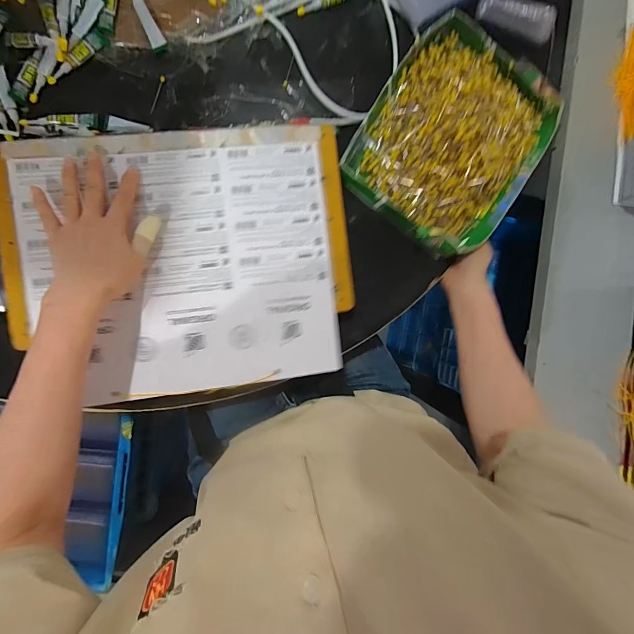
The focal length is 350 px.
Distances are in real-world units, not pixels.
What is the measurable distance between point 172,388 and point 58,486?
0.416 ft

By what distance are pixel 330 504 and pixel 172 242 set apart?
0.30 metres

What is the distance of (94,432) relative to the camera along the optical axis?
55.0 centimetres

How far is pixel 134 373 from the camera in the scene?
0.38m

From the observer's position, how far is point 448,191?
436 mm

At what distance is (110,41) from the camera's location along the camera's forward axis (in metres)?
0.38

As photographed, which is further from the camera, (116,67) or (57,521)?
(116,67)

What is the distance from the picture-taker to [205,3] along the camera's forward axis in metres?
0.40

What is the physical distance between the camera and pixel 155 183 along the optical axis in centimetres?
37.3

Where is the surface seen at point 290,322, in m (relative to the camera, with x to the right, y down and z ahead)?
(-0.031, 0.006, 0.404)

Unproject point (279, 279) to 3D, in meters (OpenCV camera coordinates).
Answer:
(-0.043, -0.043, 0.398)

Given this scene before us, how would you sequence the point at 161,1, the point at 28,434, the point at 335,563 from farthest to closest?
the point at 161,1 → the point at 28,434 → the point at 335,563

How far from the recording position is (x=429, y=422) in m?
0.41

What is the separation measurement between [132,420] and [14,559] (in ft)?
1.07

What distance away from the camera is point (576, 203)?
19.89 inches

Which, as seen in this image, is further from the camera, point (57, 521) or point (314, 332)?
point (314, 332)

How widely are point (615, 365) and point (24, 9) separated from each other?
85.1 cm

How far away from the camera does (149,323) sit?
382 mm

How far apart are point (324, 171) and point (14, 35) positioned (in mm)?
369

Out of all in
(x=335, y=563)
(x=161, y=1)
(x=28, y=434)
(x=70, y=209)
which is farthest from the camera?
(x=161, y=1)

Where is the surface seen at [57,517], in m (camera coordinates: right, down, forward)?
(-0.219, 0.167, 0.294)

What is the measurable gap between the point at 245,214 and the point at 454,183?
25.7cm

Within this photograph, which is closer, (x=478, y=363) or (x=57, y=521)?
(x=57, y=521)
